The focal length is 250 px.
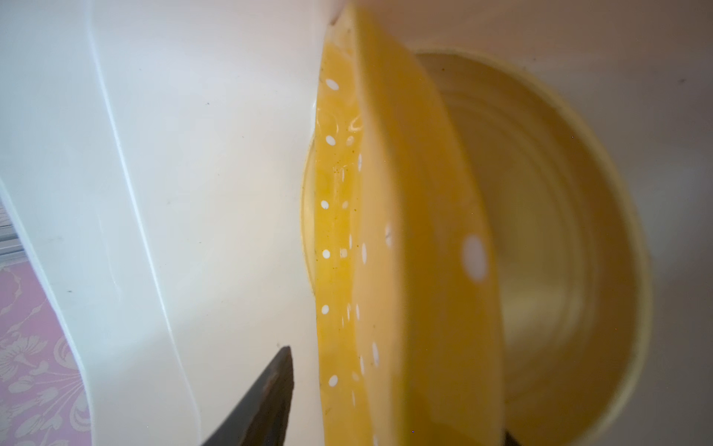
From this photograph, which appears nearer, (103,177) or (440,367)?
(440,367)

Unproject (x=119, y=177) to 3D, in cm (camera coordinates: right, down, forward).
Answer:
(-14.2, -2.2, 14.8)

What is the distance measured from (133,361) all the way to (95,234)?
8.5 cm

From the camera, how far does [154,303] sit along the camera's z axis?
17.6 cm

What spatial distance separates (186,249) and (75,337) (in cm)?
7.5

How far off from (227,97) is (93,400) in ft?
0.65

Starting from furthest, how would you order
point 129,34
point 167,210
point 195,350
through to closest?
point 195,350 > point 167,210 > point 129,34

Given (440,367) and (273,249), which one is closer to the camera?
(440,367)

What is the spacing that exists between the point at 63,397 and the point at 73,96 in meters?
0.42

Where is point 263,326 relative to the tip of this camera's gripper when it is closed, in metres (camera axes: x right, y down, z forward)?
(-0.079, 0.035, 0.115)

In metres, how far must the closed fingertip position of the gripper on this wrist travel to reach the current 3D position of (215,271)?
0.15

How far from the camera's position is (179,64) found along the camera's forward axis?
132 millimetres

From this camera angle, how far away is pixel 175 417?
0.16 metres

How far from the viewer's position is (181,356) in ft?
0.60

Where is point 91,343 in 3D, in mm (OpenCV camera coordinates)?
(-171, 75, 160)

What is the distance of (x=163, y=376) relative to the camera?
0.572 feet

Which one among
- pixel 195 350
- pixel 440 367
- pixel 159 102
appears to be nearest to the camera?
pixel 440 367

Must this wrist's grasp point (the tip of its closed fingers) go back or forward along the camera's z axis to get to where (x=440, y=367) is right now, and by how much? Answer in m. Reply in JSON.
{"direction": "back", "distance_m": 0.052}

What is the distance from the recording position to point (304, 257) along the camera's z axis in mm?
219

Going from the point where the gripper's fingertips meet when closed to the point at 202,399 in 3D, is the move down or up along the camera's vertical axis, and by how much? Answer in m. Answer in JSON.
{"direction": "down", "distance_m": 0.062}

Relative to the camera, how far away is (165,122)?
5.85 inches

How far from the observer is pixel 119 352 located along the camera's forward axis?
168mm

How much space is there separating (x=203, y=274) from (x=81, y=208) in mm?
77

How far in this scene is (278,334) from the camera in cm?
20.7

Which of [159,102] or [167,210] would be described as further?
[167,210]

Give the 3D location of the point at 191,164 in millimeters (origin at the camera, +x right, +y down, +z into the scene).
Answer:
(-111, -33, 166)
